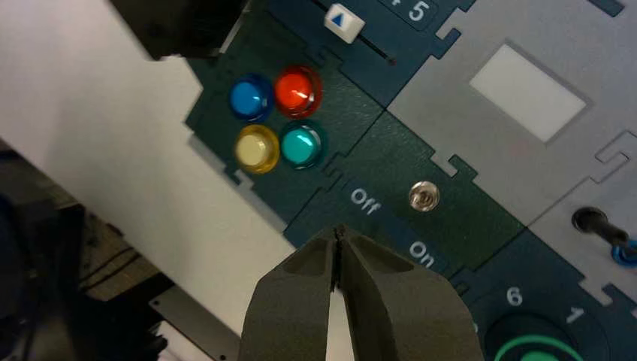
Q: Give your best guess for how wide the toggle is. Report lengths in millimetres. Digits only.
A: 17
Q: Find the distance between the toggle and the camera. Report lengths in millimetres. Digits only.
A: 188
